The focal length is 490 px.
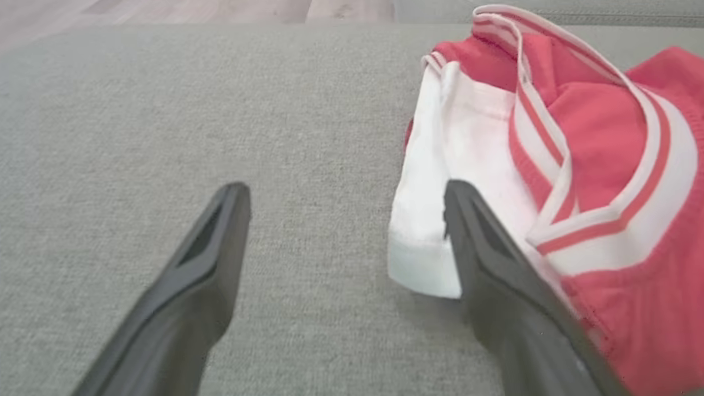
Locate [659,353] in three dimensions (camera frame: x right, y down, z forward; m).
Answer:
(0.083, 0.042, 0.136)

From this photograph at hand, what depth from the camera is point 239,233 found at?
96 mm

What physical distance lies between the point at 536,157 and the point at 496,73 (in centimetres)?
7.1

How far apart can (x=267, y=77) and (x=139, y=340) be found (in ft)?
0.866

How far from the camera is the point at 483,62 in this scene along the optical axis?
0.786 feet

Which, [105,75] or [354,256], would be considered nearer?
[354,256]

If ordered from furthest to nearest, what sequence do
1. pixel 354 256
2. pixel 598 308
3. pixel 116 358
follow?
pixel 354 256, pixel 598 308, pixel 116 358

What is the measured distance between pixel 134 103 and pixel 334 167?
0.142m

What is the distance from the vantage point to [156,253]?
0.198 m

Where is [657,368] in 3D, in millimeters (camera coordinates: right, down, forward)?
(82, 46, 136)

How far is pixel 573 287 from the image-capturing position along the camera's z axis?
0.137 m

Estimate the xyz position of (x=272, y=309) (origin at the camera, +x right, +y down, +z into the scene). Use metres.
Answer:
(-0.028, 0.040, 0.179)

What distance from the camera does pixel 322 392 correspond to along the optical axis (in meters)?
0.158

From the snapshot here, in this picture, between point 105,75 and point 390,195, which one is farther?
point 105,75

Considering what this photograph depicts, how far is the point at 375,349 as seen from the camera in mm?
168

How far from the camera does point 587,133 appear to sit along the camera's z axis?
19.0 cm

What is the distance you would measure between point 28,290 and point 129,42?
268 millimetres

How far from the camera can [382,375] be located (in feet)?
0.531

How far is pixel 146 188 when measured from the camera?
0.745 feet

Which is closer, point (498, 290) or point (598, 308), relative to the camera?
point (498, 290)

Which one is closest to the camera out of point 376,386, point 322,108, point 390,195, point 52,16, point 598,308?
point 598,308

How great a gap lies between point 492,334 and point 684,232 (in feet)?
0.369

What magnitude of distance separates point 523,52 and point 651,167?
82 millimetres
